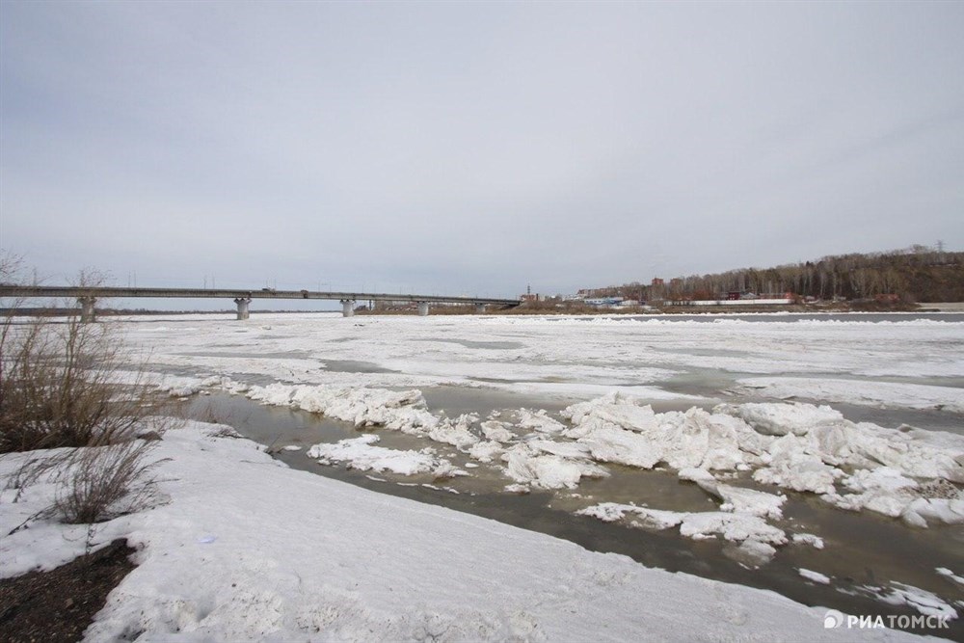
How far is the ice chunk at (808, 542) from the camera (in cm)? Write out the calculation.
Edges: (791, 536), (824, 543)
True size ≈ 35.9 cm
Size in the image = √((824 - 791)² + (543 - 536)²) = 34 px
Focal length ≈ 420 px
Depth = focal length × true size / size in the image = 420 × 35.9 / 34 = 443.5 cm
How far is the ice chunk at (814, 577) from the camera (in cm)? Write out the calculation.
Edges: (798, 572), (830, 581)
True size ≈ 31.0 cm
Size in the image = √((830 - 798)² + (581 - 572)²) = 33 px
Depth = focal length × true size / size in the image = 420 × 31.0 / 33 = 394.5 cm
